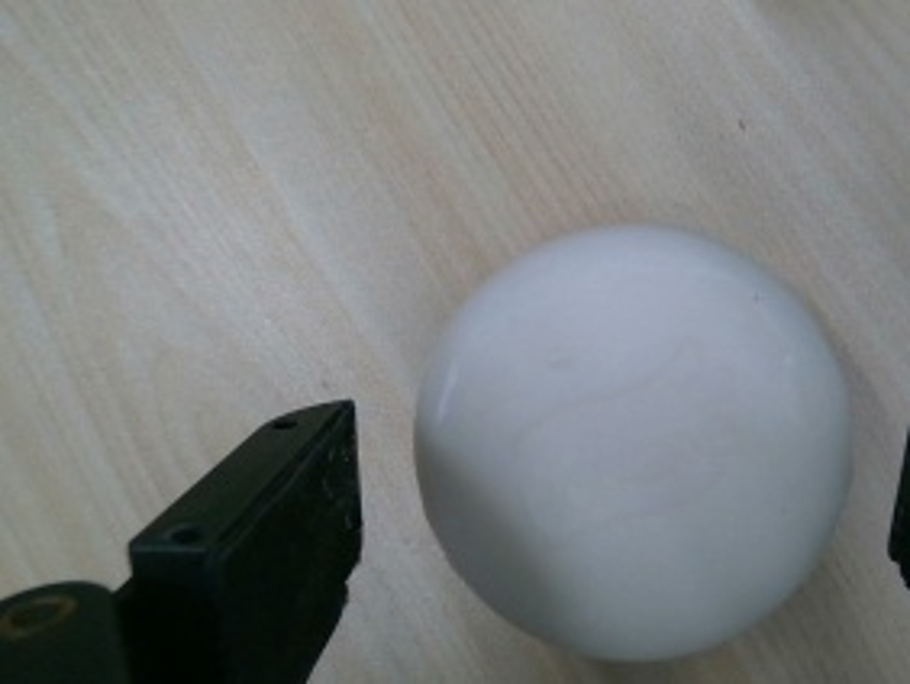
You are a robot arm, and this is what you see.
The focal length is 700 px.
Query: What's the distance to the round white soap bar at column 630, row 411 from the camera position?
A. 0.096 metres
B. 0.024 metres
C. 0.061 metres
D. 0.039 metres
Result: A.
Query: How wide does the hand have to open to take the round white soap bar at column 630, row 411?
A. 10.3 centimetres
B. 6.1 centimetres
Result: B.
